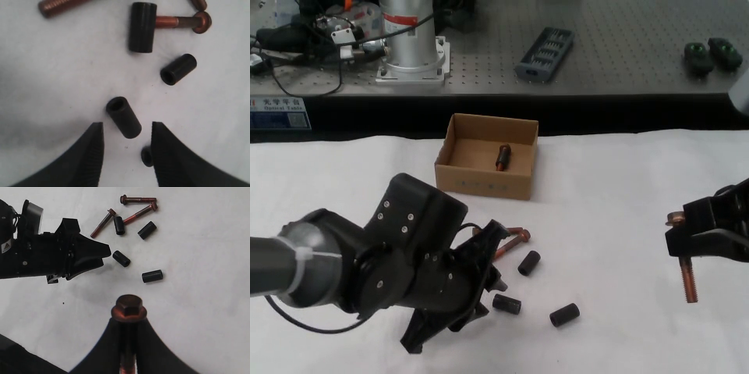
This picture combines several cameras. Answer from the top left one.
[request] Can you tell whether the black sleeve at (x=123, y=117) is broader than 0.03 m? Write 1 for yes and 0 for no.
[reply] 0
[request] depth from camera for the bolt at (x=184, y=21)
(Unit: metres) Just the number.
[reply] 0.170
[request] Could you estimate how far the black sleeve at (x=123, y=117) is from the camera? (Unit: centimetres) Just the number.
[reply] 14.9
